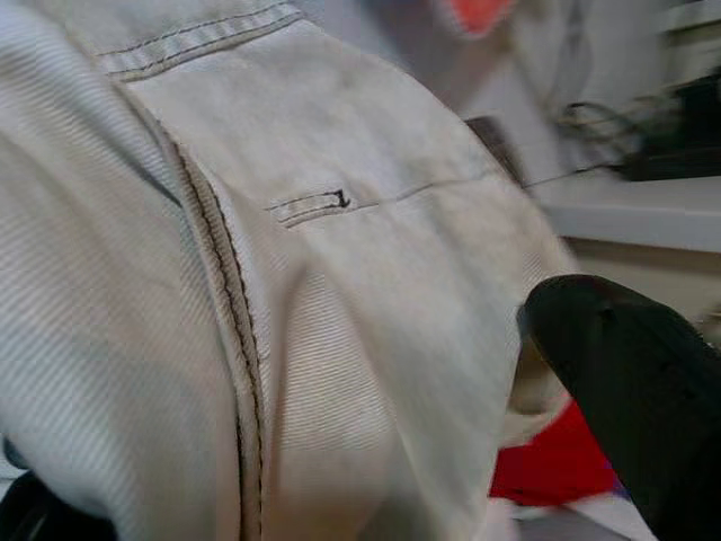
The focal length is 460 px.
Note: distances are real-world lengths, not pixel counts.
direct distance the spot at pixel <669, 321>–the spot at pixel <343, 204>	90 millimetres.
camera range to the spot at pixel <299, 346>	84 millimetres.
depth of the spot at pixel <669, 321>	68 millimetres.
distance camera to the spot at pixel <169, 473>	61 millimetres.
